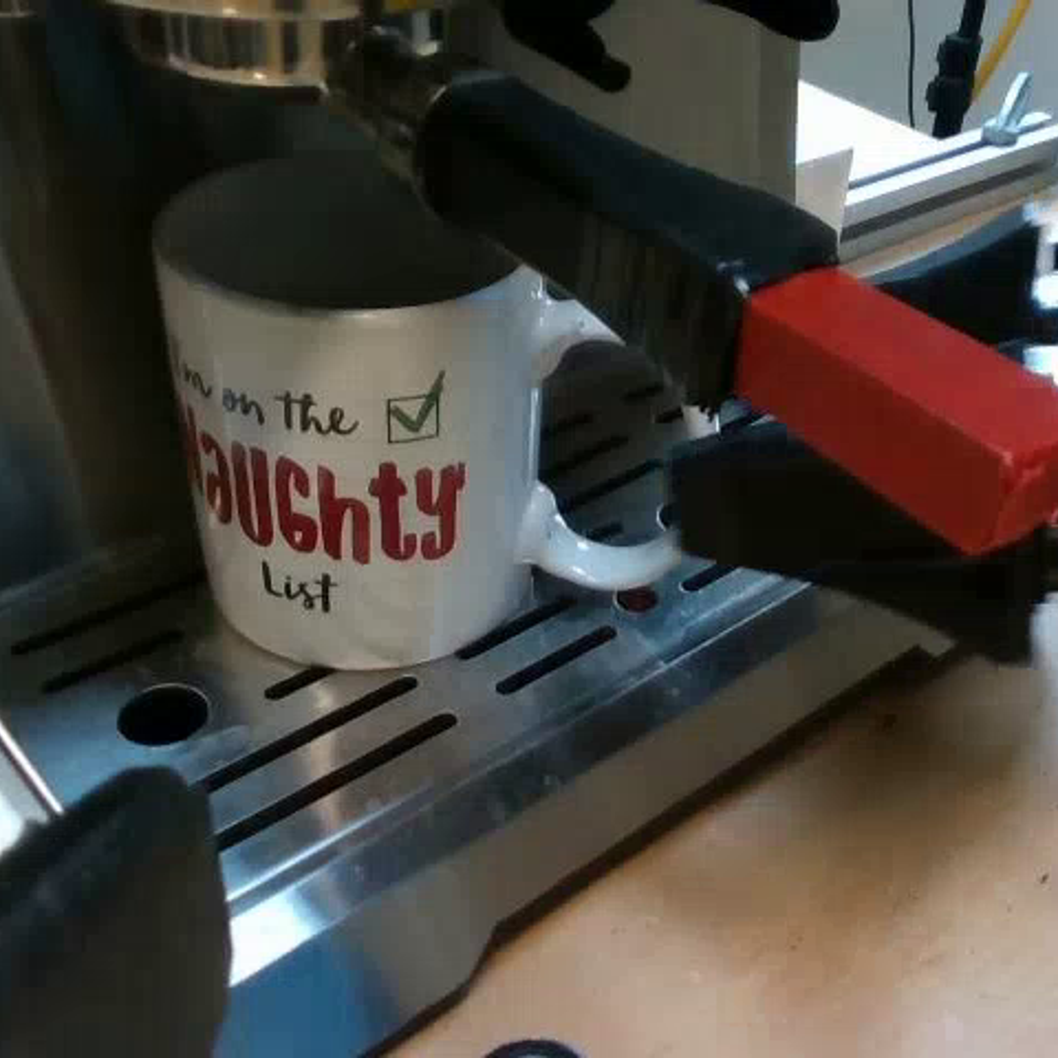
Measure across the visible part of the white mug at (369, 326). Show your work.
True size ~ 11.8 cm
Opposite edges: (317, 155), (467, 642)
Apparent size = sqrt((467 - 317)**2 + (642 - 155)**2) = 510 px
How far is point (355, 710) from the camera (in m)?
0.309
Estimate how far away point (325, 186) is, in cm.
30.8
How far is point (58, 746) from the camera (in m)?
0.289
